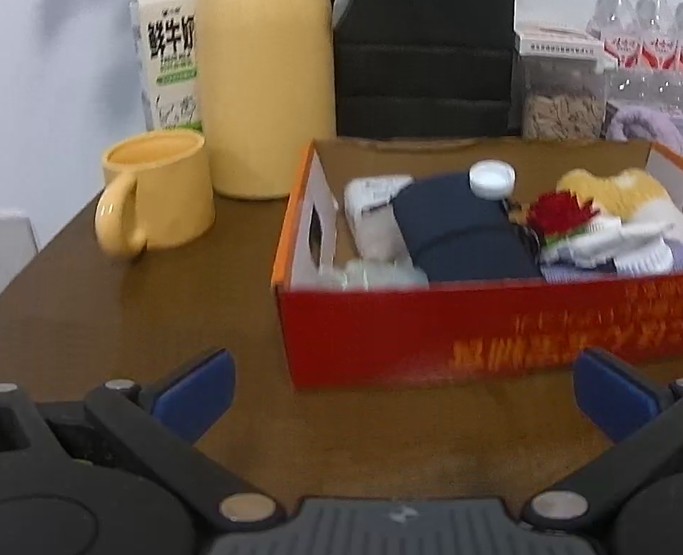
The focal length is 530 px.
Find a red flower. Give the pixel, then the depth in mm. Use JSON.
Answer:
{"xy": [559, 211], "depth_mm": 341}

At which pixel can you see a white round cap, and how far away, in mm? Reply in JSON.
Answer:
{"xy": [492, 178], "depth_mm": 329}

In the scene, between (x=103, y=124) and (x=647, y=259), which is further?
(x=103, y=124)

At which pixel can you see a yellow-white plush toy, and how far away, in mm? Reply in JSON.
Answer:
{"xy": [623, 186], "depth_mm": 378}

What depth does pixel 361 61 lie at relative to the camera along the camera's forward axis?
1.906ft

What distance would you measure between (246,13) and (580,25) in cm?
46.9

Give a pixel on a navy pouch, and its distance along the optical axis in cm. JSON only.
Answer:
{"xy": [459, 229], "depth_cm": 31.8}

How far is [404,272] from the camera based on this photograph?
30.2 cm

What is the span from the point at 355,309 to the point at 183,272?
0.656 ft

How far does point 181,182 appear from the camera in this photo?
1.387ft

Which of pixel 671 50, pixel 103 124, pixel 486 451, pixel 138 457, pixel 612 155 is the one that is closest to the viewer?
pixel 138 457

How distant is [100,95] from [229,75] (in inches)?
16.10

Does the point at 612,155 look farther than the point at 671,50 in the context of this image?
No

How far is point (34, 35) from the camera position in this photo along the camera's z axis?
69.6 cm

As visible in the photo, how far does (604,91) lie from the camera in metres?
0.540

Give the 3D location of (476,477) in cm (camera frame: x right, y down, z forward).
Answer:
(6.2, 9.7, 23.8)

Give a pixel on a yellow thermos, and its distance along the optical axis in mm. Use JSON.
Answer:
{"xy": [266, 43], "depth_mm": 440}

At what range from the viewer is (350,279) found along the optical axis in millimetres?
289

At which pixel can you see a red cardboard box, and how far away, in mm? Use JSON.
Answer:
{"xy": [501, 322], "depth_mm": 262}

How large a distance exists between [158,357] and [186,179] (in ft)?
0.538

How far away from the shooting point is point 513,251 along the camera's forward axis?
303 millimetres

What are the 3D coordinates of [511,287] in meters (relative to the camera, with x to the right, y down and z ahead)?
(0.082, 0.006, 0.250)

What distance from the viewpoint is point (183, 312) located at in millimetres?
364
